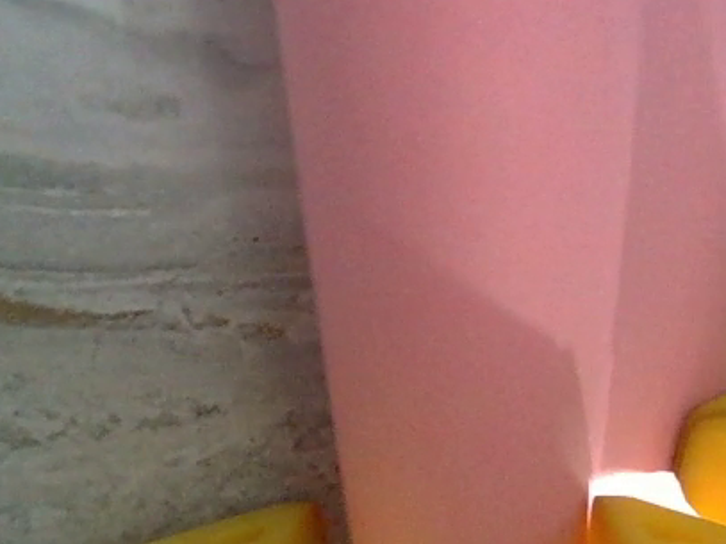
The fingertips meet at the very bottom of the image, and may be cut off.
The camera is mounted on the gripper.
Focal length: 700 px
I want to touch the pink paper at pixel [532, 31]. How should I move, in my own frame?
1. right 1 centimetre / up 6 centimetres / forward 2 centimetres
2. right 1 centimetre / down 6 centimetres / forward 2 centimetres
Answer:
1
